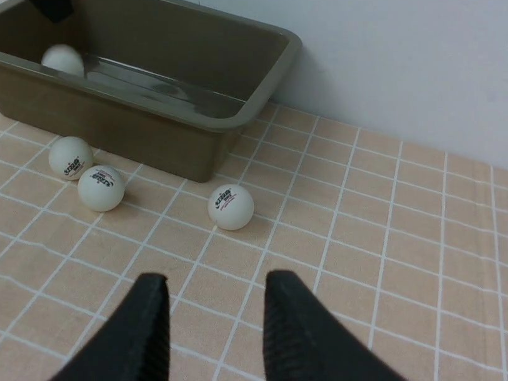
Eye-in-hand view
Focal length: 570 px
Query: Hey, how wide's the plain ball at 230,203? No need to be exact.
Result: approx. 39mm
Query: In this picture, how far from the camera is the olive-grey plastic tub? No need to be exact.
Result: approx. 677mm
